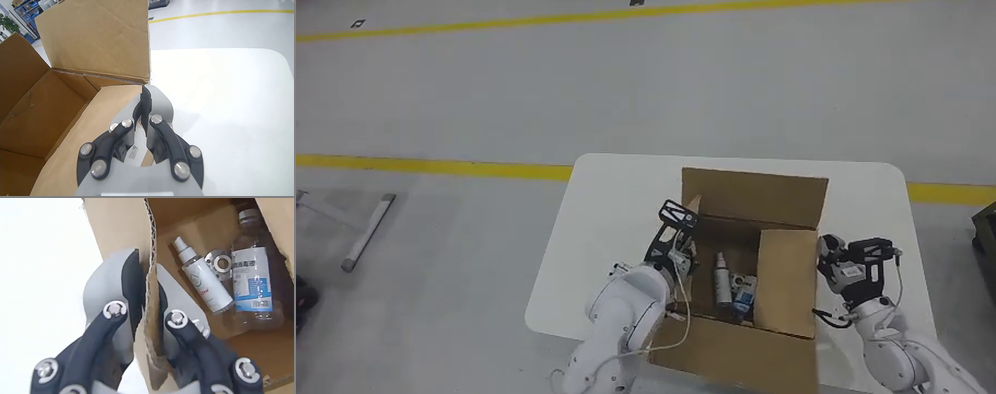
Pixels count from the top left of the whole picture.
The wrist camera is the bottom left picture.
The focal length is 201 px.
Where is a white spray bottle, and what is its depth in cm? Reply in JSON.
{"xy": [202, 280], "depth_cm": 31.1}
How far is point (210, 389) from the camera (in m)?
0.065
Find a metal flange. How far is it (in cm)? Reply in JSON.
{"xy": [221, 262], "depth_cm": 34.3}
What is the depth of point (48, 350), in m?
0.367
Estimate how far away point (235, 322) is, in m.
0.326
